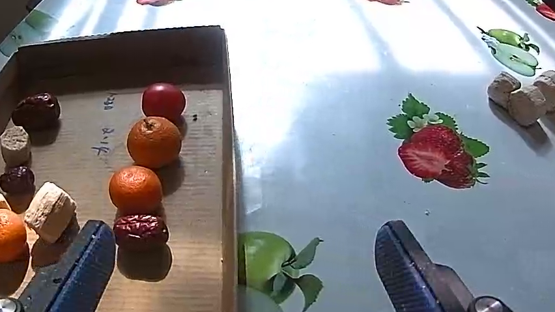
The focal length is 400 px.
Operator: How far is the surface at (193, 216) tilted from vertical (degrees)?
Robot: 89 deg
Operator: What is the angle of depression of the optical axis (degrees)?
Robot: 49 deg
